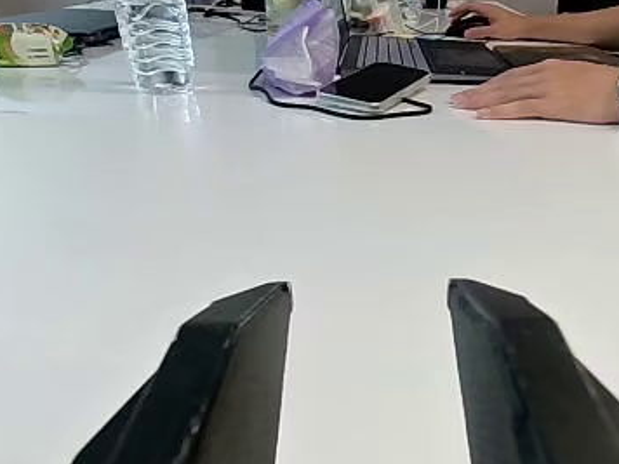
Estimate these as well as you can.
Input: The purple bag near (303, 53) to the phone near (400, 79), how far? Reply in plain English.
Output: 116 mm
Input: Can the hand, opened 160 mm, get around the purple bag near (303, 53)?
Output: yes
